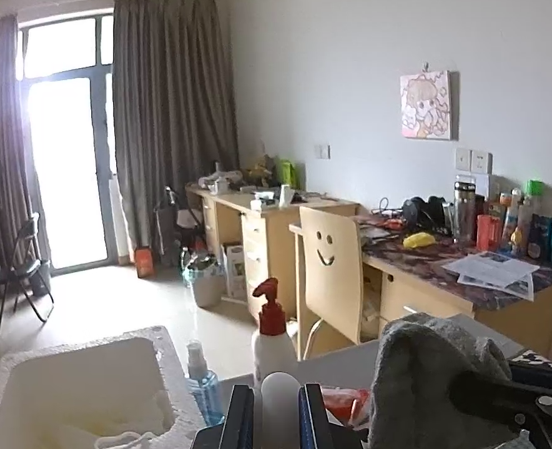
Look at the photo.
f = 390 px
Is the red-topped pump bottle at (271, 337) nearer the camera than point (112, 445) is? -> No.
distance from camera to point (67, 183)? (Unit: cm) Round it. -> The depth is 327 cm.
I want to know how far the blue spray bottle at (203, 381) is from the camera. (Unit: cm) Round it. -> Close to 37 cm.
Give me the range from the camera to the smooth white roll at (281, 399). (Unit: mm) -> About 116 mm from the camera.
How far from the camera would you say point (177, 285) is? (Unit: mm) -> I'd say 2935 mm.
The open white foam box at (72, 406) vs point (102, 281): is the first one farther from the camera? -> No.
